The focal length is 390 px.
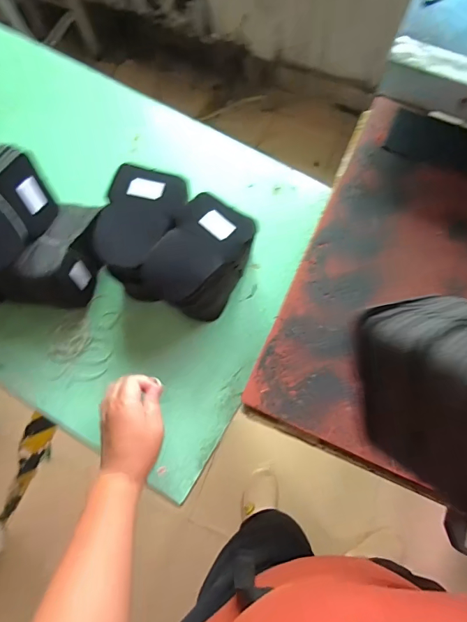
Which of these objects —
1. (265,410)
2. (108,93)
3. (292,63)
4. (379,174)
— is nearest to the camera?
(265,410)

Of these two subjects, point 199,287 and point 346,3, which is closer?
point 199,287

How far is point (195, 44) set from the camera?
4.900ft

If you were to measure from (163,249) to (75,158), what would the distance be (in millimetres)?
311

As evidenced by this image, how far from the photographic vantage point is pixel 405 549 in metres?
1.06

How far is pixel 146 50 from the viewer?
1.54 m

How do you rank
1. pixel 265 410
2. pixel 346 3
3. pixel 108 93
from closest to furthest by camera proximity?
pixel 265 410, pixel 108 93, pixel 346 3

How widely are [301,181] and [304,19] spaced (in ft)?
3.19

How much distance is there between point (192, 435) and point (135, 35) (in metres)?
1.60

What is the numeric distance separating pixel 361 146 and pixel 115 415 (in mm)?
497

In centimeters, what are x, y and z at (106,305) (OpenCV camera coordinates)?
(-19.2, -0.9, 60.7)

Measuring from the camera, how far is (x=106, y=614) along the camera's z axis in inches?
13.91

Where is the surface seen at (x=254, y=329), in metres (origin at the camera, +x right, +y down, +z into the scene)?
(0.033, 0.028, 0.586)

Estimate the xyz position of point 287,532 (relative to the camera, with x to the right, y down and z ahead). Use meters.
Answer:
(0.109, 0.433, 0.773)

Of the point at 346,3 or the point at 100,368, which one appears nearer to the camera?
the point at 100,368

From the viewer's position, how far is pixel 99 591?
357mm

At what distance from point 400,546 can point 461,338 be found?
106.3 cm

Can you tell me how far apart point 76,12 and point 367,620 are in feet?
6.26

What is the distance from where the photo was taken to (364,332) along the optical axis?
0.983 feet

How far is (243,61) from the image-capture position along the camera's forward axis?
4.871 ft

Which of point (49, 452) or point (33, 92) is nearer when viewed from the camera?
point (33, 92)

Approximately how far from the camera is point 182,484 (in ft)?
1.74

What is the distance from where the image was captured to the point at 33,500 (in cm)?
124.9
